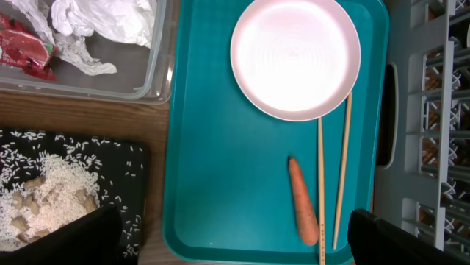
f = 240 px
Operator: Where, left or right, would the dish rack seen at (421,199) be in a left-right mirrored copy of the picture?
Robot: left
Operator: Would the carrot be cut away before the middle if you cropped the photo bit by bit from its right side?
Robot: yes
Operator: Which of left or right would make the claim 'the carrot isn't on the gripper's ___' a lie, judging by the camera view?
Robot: right
